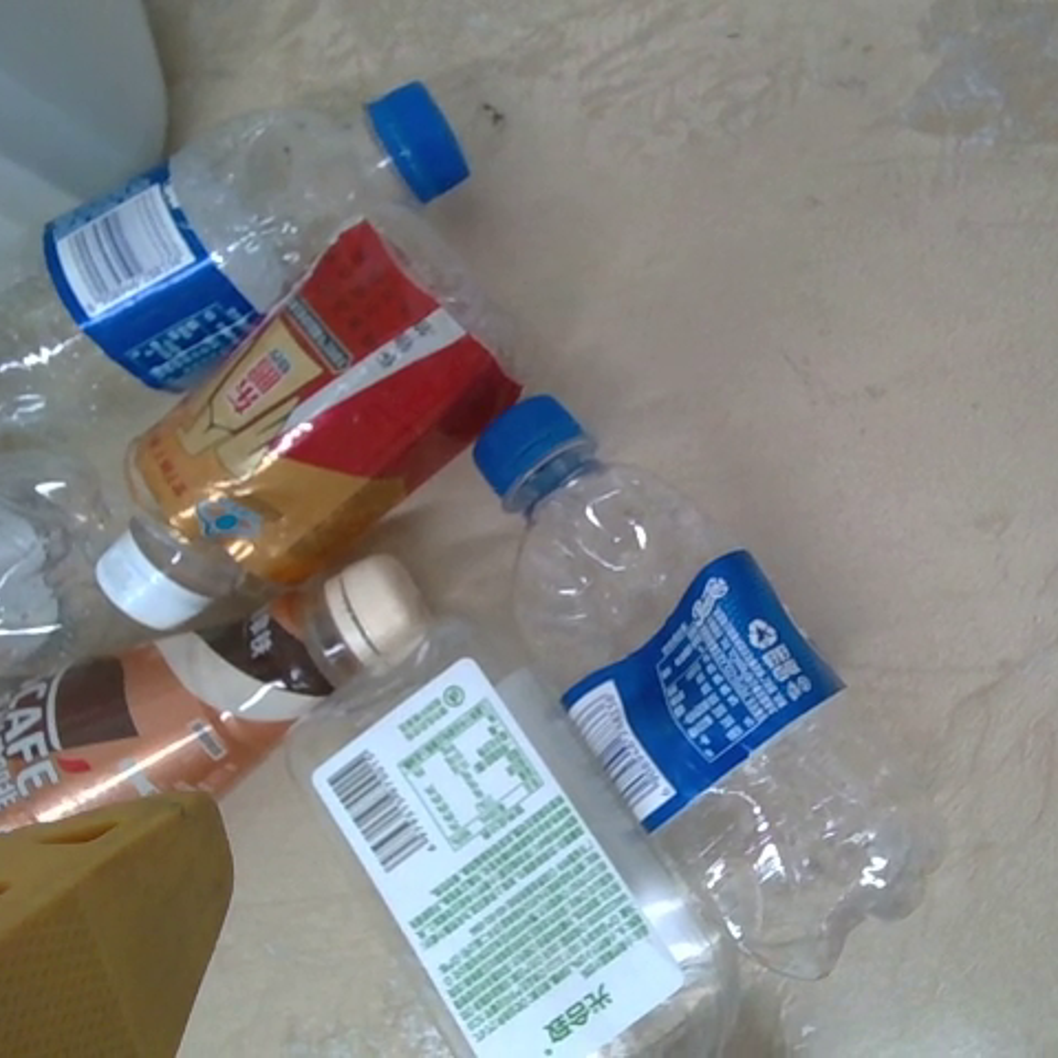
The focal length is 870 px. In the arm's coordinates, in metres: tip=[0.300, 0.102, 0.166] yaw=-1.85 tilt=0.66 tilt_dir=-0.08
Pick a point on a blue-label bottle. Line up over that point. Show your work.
Blue-label bottle: at (691, 697)
Where the gripper would land: (733, 756)
Error right in the picture ≈ -0.010 m
Error up in the picture ≈ 0.013 m
Picture right, in the arm's axes = (cos(yaw), sin(yaw)) = (cos(-1.85), sin(-1.85)) = (-0.276, -0.961)
Picture up, in the arm's axes = (-sin(yaw), cos(yaw)) = (0.961, -0.276)
Move = error right × picture right + error up × picture up = -0.010 × (-0.276, -0.961) + 0.013 × (0.961, -0.276) = (0.015, 0.006) m
New position = tip + move = (0.300, 0.102) + (0.015, 0.006) = (0.315, 0.108) m
Length of the move = √(0.015² + 0.006²) = 0.016 m
Lined up before the move (within 0.02 m)? 0.016 < 0.02, so yes
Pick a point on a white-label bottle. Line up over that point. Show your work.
White-label bottle: at (503, 880)
Where the gripper would land: (733, 756)
Error right in the picture ≈ -0.056 m
Error up in the picture ≈ -0.030 m
Picture right, in the arm's axes = (cos(yaw), sin(yaw)) = (cos(-1.85), sin(-1.85)) = (-0.276, -0.961)
Picture up, in the arm's axes = (-sin(yaw), cos(yaw)) = (0.961, -0.276)
Move = error right × picture right + error up × picture up = -0.056 × (-0.276, -0.961) + (-0.030) × (0.961, -0.276) = (-0.013, 0.062) m
New position = tip + move = (0.300, 0.102) + (-0.013, 0.062) = (0.287, 0.164) m
Length of the move = √((-0.013)² + 0.062²) = 0.063 m
Lined up before the move (within 0.02 m)? 0.063 ≥ 0.02, so no
